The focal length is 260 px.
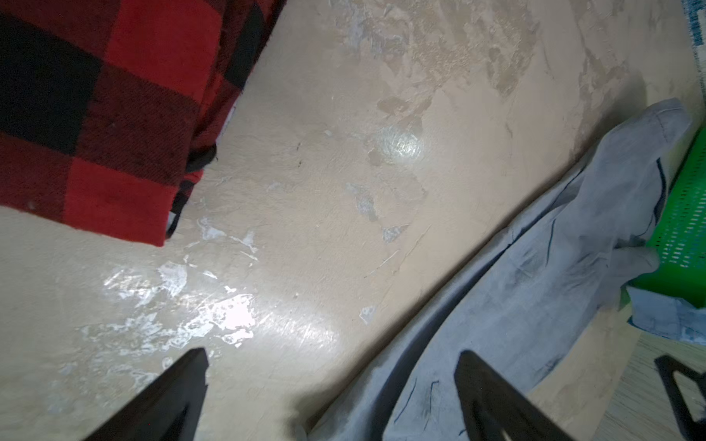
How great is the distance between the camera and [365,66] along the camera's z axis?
18.7 centimetres

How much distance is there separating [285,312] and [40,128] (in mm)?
160

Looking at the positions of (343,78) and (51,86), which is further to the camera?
(343,78)

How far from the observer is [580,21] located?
0.980 ft

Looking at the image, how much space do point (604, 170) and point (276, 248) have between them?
16.87 inches

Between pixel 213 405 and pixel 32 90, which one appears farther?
pixel 213 405

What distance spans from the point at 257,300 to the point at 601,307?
588 mm

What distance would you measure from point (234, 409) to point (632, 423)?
85.1cm

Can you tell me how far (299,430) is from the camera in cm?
21.9

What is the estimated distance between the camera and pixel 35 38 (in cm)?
8.1

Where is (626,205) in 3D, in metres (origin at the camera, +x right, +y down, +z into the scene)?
(0.380, -0.020, 0.400)

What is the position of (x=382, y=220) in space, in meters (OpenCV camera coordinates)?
(0.023, 0.000, 0.222)

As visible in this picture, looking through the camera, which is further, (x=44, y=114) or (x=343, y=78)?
(x=343, y=78)

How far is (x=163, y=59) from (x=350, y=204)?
13.8cm

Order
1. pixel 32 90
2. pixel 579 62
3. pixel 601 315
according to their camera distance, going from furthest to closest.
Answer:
pixel 601 315 > pixel 579 62 > pixel 32 90

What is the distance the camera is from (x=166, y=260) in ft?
0.49

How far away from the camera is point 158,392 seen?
6.4cm

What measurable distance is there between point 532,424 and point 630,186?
475 mm

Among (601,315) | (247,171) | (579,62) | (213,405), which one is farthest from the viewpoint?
(601,315)

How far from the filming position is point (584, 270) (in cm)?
38.2

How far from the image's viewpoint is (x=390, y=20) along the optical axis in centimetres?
19.0

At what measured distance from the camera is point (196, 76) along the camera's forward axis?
0.11 metres

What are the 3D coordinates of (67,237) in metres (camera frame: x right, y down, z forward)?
(-0.151, 0.009, 0.124)
